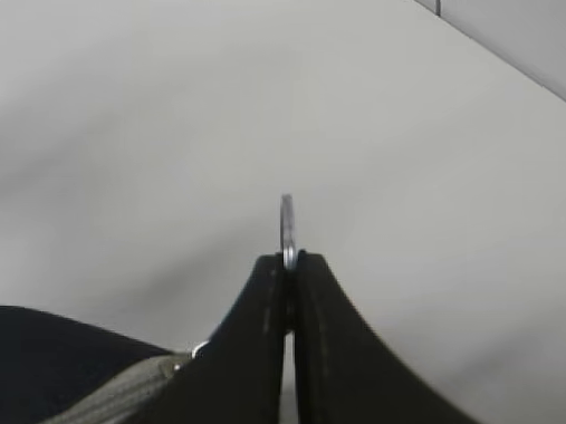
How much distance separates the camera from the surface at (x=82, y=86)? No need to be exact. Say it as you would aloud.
Five hundred eleven millimetres.
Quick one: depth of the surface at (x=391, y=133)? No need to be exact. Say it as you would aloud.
Three hundred eighty-five millimetres.
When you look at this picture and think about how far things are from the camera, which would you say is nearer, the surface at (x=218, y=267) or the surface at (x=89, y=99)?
The surface at (x=218, y=267).
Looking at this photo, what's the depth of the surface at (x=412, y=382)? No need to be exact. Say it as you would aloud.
Seventy-four millimetres.
